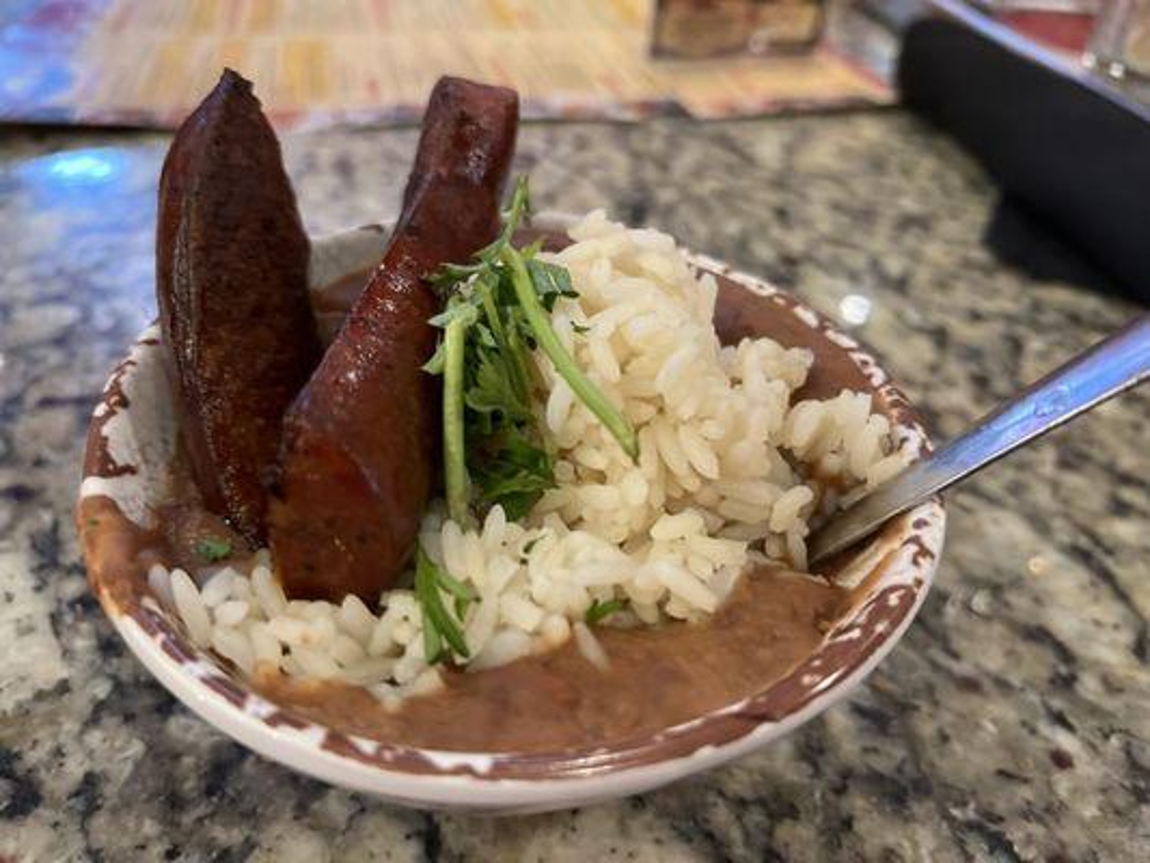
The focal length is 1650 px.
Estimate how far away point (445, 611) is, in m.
0.25
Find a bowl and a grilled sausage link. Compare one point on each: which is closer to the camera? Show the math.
Bowl: at (493, 777), depth ≈ 22.3 cm
Grilled sausage link: at (382, 363), depth ≈ 25.4 cm
Depths: 22.3 < 25.4
Closer: bowl
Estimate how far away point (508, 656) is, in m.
0.24
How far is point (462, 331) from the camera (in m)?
0.26
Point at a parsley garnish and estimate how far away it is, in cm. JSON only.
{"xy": [497, 402], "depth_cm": 26.2}
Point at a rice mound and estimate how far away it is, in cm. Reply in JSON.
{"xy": [596, 497], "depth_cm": 26.2}
